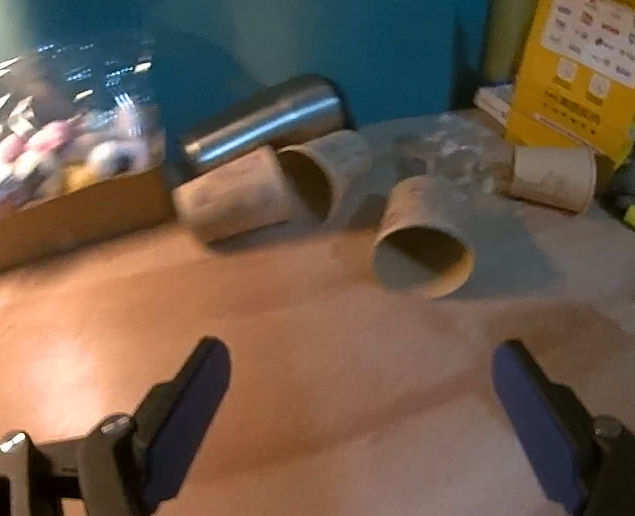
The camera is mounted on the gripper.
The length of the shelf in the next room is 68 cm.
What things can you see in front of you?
I can see several paper cups, a shiny metal cylinder, a yellow box, some clear plastic, and a cardboard box with colourful fluffy items in it.

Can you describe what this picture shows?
The open jaws of a gripper are over a light brown tabletop, with tipped-over cups, a metallic cylinder and boxes lying towards a blue backdrop.

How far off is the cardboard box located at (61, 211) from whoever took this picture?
30.8 cm

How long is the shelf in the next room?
The shelf in the next room is 68 cm long.

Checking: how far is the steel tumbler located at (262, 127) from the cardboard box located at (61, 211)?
20.8 cm

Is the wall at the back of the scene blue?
Yes, the surface at the back is blue.

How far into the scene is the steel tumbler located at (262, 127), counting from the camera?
36.1 cm

